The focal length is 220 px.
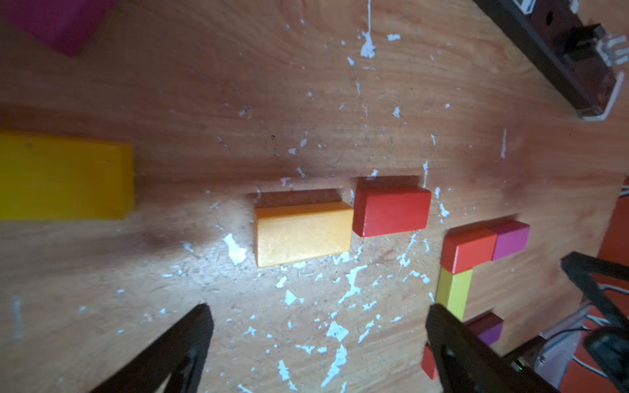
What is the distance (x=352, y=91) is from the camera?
13.7 cm

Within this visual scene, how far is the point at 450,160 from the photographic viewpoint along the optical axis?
18.7 centimetres

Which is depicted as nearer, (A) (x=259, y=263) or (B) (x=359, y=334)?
(A) (x=259, y=263)

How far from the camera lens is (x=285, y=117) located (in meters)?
0.12

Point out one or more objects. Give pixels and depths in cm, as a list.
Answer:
- orange block (303, 232): 12.8 cm
- red block (392, 211): 15.4 cm

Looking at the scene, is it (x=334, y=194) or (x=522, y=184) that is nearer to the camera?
(x=334, y=194)

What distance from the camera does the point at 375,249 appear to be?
17.6cm

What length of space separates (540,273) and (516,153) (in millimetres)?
213

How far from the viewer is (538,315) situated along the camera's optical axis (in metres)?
0.35

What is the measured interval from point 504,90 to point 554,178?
0.16m

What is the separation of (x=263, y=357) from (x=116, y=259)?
110mm

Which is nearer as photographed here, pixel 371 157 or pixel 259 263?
pixel 259 263

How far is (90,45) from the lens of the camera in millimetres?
87

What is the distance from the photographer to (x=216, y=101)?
0.356 feet

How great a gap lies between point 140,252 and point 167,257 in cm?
1.2

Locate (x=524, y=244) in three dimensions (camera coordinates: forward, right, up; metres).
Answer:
(0.244, 0.229, -0.057)

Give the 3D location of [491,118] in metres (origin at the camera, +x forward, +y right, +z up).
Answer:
(0.195, 0.154, 0.060)

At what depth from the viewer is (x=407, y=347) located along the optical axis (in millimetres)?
225
